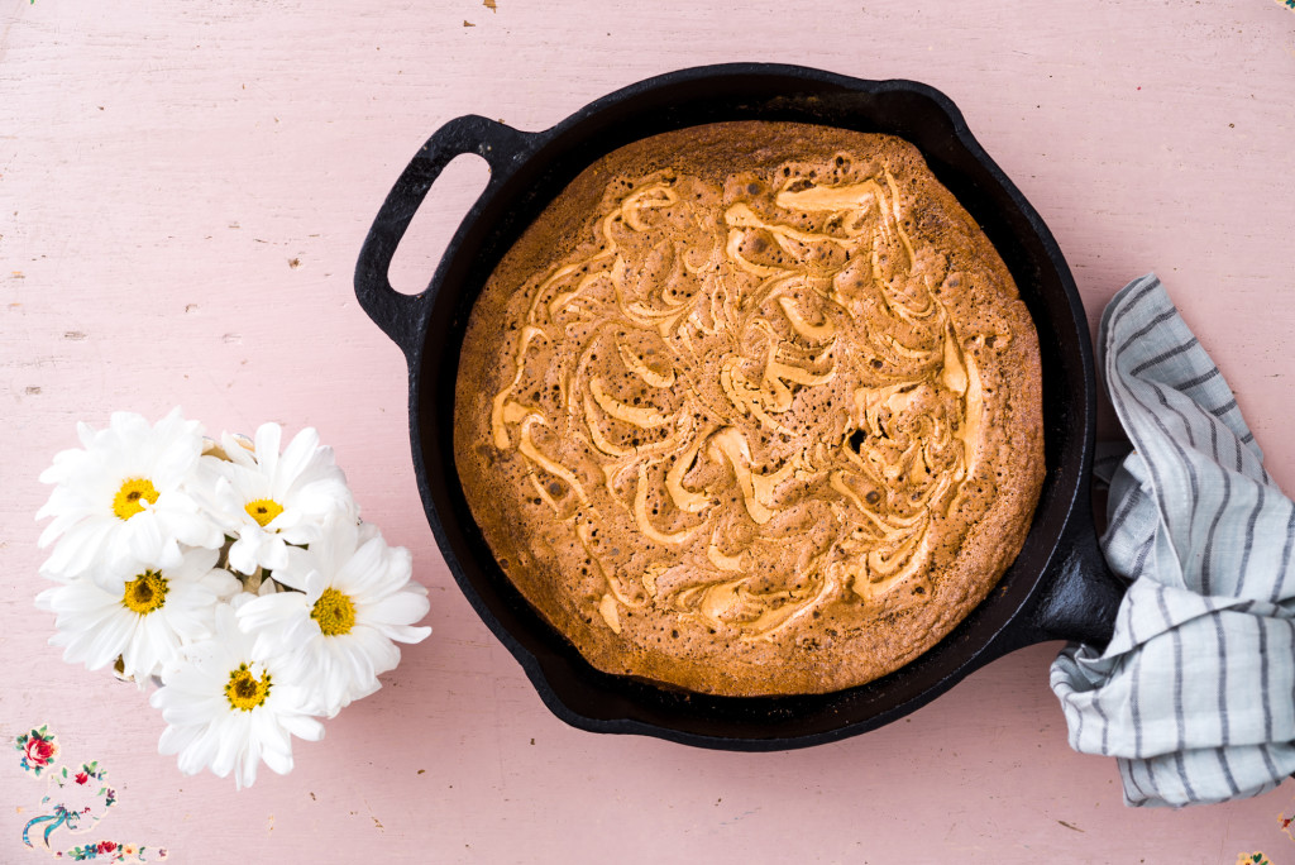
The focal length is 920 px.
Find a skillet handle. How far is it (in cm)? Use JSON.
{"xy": [405, 210], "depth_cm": 39.3}
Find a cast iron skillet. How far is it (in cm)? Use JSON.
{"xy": [665, 105], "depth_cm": 43.0}
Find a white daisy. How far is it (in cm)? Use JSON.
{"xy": [141, 615], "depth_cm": 36.5}
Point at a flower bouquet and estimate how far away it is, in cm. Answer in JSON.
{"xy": [223, 584], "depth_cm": 36.9}
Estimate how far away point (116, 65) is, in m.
0.474
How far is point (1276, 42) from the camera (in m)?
0.457
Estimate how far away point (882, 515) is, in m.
0.430
